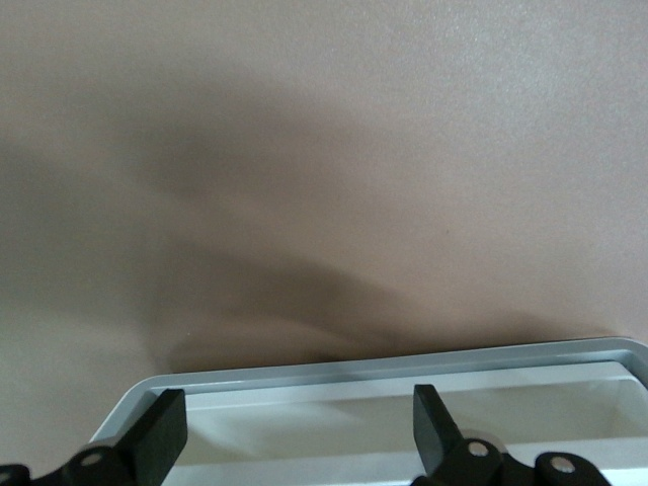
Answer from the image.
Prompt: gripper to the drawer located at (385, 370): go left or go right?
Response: right

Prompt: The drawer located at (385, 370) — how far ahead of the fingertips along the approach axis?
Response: about 42 mm

